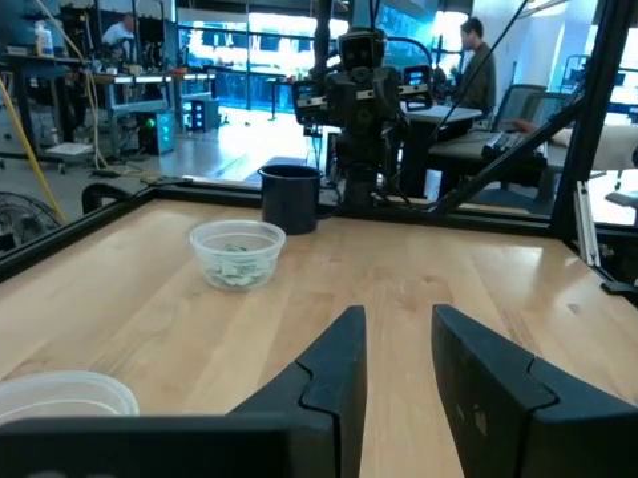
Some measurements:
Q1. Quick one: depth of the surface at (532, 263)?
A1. 59.9 cm

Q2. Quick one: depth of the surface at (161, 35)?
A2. 421.0 cm

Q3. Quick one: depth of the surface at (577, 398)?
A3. 5.8 cm

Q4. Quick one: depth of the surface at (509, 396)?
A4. 6.1 cm

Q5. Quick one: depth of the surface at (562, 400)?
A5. 5.7 cm

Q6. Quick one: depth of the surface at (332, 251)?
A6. 59.3 cm

